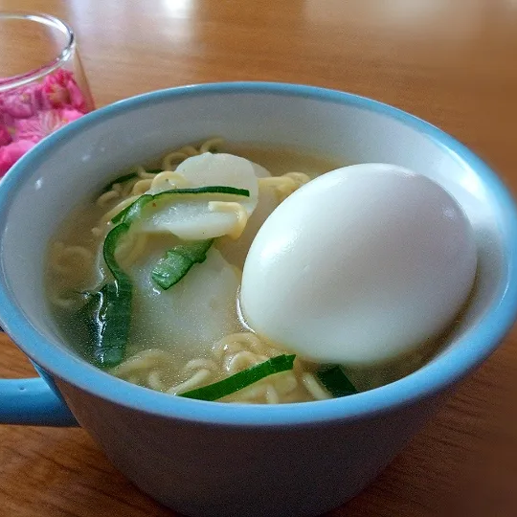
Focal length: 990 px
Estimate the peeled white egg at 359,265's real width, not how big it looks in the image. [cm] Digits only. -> 4.6
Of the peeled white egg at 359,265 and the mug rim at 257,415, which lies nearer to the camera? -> mug rim
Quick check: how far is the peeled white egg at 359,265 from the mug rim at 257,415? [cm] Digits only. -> 5.4
